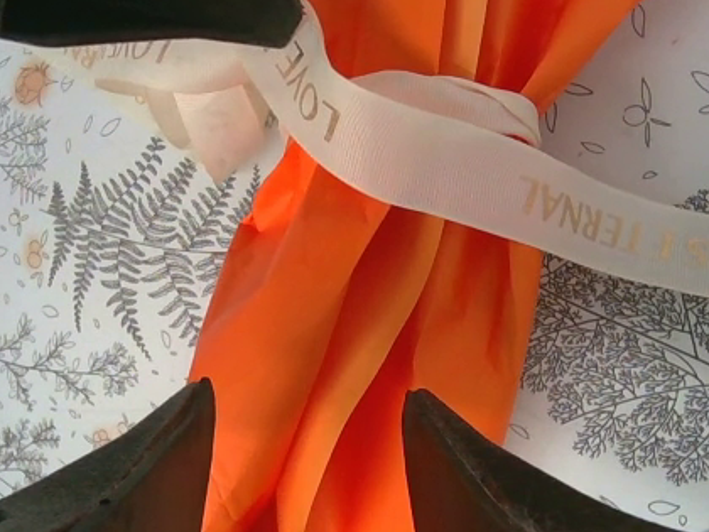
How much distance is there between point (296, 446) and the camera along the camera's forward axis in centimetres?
18.6

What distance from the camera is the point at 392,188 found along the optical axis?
0.558 ft

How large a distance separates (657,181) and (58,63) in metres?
0.262

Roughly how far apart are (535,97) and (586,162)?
0.038 metres

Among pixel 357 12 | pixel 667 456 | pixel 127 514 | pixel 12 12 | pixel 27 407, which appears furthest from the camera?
pixel 27 407

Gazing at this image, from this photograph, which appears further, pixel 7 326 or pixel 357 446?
pixel 7 326

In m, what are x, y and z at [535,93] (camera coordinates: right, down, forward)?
(0.051, -0.049, 0.196)

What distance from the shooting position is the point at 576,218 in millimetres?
192

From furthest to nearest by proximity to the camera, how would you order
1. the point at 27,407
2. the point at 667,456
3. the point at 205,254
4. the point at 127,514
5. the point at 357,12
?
1. the point at 27,407
2. the point at 205,254
3. the point at 667,456
4. the point at 357,12
5. the point at 127,514

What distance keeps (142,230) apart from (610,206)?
0.626 feet

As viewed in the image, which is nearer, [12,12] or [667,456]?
[12,12]

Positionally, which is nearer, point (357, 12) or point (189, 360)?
point (357, 12)

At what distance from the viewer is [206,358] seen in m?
0.183

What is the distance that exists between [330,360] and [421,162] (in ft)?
0.190

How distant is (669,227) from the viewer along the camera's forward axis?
207mm

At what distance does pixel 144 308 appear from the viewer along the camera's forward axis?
11.37 inches

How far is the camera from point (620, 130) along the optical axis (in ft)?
0.719

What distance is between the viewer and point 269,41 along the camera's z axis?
17.2 cm

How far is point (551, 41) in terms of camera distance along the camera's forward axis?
194 millimetres

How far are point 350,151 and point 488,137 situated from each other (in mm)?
35

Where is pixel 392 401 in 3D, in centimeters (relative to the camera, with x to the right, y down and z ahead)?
(1.1, 4.0, 19.7)

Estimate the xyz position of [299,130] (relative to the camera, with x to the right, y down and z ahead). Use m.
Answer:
(-0.015, -0.035, 0.176)

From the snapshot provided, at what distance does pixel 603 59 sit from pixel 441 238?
0.087m
